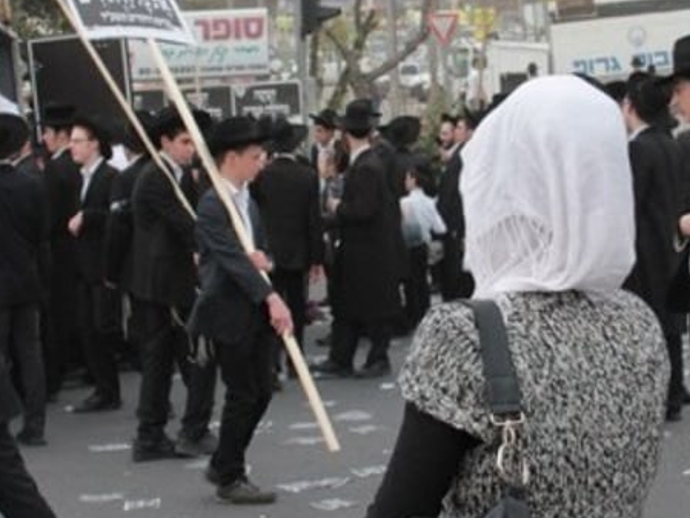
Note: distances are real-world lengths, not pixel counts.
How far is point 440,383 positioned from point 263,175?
9.89 metres

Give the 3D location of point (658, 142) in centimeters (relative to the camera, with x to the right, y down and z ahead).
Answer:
(182, -68, 1062)

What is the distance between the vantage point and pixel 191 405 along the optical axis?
10495 mm

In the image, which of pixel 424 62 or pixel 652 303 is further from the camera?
pixel 424 62

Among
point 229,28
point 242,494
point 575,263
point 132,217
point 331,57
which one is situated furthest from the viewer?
point 331,57

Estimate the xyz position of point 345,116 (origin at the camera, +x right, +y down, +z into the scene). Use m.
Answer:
(0.00, -1.10, 14.12)

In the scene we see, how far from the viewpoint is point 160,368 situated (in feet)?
34.2

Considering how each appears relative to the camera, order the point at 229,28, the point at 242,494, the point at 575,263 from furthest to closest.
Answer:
the point at 229,28 → the point at 242,494 → the point at 575,263

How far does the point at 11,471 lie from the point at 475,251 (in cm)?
373

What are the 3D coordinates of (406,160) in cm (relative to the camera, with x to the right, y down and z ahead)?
(51, -81, 1518)

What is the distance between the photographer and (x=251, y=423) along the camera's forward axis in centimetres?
911

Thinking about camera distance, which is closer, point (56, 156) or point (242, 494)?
point (242, 494)

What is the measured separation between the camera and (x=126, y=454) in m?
10.8

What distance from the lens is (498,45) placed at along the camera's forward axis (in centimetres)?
4629

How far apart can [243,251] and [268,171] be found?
364 centimetres

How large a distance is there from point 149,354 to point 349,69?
1448cm

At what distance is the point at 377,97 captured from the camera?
3030 cm

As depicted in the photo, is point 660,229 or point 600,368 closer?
point 600,368

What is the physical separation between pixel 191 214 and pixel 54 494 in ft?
6.12

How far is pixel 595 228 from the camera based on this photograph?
3017 millimetres

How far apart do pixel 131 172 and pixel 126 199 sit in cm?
19

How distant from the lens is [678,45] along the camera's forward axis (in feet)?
24.3

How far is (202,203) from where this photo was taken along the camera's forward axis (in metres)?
9.54
